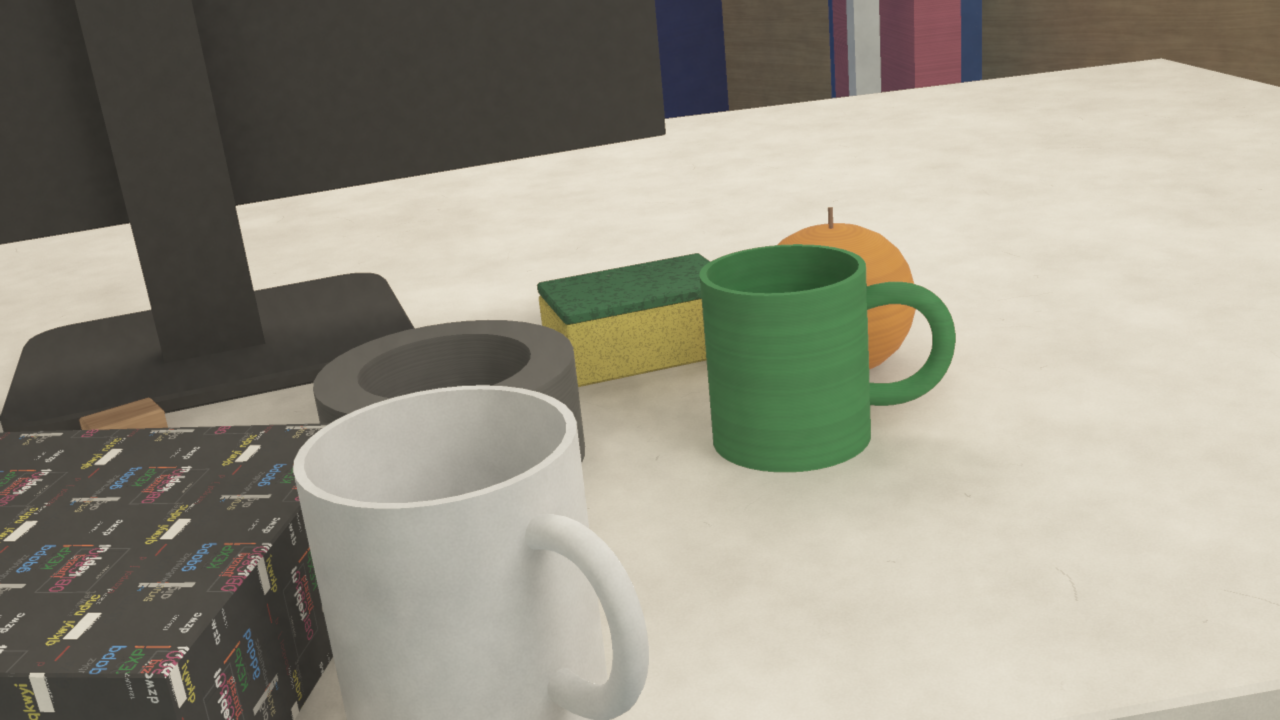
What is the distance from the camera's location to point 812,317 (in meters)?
0.507

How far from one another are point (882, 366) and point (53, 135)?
45.2 cm

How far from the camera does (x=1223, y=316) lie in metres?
0.649

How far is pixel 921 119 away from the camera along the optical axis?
3.837ft

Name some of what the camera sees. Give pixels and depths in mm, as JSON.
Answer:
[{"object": "mug", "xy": [803, 354], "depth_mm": 512}]

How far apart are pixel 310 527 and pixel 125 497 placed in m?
0.110

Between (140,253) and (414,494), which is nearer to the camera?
(414,494)

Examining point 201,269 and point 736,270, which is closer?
point 736,270

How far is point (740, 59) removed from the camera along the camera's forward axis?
4752 millimetres

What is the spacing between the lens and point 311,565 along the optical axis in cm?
41.9

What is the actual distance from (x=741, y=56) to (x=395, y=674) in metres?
4.578

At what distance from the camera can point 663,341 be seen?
64.6 centimetres

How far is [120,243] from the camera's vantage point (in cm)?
101.4

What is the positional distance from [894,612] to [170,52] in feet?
1.539

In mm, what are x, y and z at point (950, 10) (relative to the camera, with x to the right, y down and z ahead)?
(640, -720, 2605)

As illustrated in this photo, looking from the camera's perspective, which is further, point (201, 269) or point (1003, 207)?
point (1003, 207)

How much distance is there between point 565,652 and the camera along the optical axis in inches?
14.57

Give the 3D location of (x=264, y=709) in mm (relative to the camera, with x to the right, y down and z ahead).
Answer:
(-114, 106, 383)
